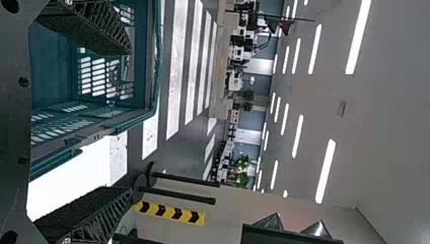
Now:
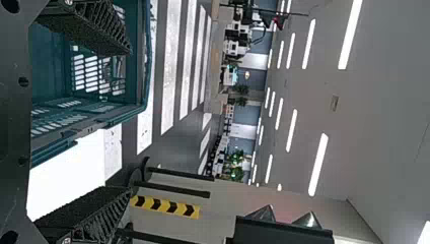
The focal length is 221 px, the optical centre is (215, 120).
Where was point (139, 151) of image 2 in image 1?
[144, 156]
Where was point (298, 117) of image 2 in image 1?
[304, 122]
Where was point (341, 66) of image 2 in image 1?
[348, 71]
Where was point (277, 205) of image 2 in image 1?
[283, 213]
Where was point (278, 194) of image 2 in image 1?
[284, 201]
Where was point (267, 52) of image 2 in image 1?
[272, 57]
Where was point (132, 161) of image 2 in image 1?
[137, 165]
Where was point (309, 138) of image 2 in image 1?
[316, 144]
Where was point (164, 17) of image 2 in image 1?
[171, 22]
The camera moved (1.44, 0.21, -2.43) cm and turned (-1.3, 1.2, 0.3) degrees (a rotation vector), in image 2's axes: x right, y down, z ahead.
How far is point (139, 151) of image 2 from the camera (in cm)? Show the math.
Match in image 1: (144, 156)
Lens distortion: small
With the camera's turn undone = (144, 156) rotated by (1.3, -1.2, -0.3) degrees = (139, 151)
Shift in x = 139 − 139 = 0 px, too small to triangulate
Estimated depth ≈ 256.4 cm
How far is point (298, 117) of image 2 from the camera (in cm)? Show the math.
Match in image 1: (304, 122)
Lens distortion: small
With the camera's turn undone = (304, 122) rotated by (1.3, -1.2, -0.3) degrees = (299, 117)
Shift in x = 299 − 298 = 1 px, too small to triangulate
Estimated depth ≈ 591.9 cm
